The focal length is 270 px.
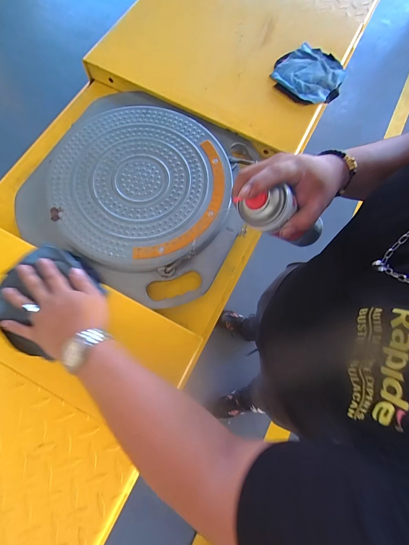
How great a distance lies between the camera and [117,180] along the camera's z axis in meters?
0.494

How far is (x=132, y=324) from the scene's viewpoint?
415mm

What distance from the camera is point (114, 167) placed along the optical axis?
0.502 metres

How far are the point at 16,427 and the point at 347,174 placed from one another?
0.556 m

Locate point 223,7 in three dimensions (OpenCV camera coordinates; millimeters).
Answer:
(44, -602, 618)

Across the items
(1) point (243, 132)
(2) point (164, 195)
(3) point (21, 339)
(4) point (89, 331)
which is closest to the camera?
(4) point (89, 331)

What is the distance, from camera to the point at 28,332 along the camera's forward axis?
0.400 meters

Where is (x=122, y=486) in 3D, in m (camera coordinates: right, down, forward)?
(-0.111, 0.289, 0.367)

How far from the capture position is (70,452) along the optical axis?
1.221 feet

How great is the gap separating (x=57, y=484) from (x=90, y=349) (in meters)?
0.189

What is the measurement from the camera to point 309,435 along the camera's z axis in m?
0.568

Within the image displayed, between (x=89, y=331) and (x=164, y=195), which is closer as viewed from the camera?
(x=89, y=331)

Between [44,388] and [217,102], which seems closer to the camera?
[44,388]

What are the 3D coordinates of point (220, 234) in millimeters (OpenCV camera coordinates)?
(30, -70, 499)

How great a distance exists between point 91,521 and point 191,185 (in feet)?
1.699

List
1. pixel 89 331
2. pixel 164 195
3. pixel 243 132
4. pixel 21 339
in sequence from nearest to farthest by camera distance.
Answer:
pixel 89 331 < pixel 21 339 < pixel 164 195 < pixel 243 132

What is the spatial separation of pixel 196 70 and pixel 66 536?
0.791 meters

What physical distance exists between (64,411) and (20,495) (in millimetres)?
106

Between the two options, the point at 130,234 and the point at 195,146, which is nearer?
the point at 130,234

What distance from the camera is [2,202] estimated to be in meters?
0.524

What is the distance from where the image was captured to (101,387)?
1.074 feet

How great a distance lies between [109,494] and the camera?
1.193 feet

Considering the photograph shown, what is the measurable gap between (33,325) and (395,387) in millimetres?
436
